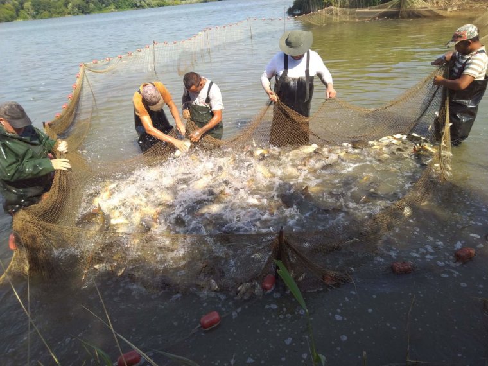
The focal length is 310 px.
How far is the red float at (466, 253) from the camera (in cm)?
333.6
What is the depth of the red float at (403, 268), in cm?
325.2
